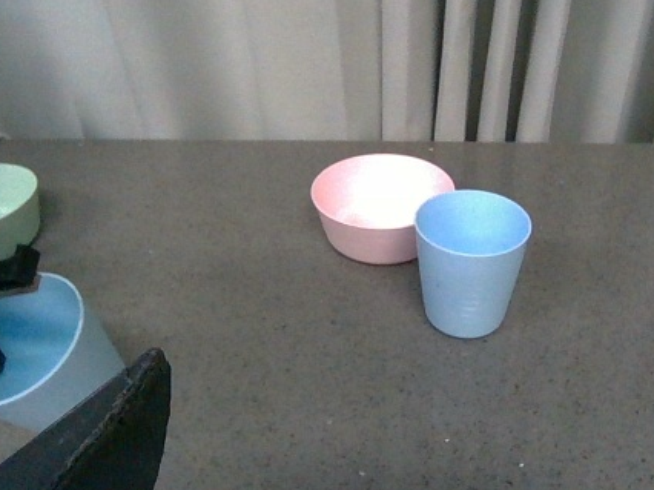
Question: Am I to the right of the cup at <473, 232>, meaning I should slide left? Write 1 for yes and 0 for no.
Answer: 0

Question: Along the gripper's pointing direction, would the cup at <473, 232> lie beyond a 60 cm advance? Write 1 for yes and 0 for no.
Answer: 0

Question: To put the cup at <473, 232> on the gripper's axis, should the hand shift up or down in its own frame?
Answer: down

